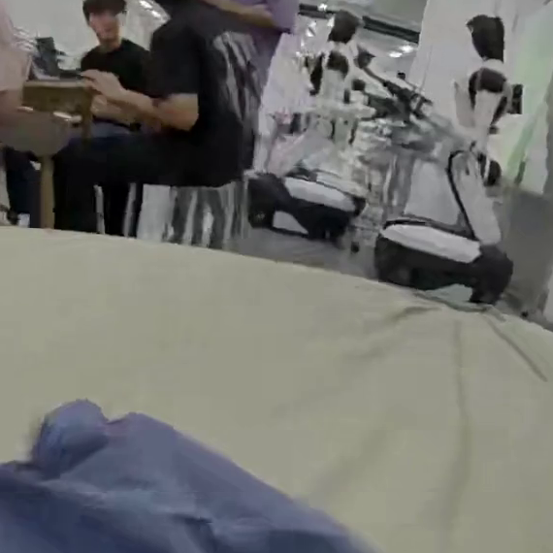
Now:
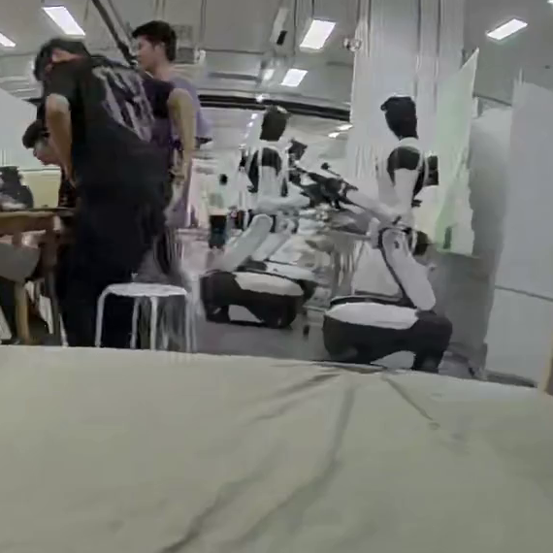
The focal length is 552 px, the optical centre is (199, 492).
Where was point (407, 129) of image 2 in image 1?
[493, 51]
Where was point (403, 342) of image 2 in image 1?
[460, 275]
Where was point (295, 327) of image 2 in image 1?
[343, 243]
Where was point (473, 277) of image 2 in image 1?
[541, 219]
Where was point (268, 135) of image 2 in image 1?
[336, 37]
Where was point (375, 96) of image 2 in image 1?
[458, 15]
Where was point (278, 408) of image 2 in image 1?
[370, 344]
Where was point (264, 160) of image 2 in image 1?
[330, 63]
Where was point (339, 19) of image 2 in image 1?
out of view
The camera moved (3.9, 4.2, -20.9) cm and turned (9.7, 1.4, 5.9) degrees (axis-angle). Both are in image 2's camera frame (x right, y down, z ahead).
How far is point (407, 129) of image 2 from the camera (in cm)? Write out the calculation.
Match in image 1: (493, 51)
Lens distortion: too large to triangulate
Depth ≈ 242.0 cm
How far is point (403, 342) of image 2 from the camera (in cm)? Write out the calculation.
Match in image 1: (460, 275)
Lens distortion: too large to triangulate
Depth ≈ 275.3 cm
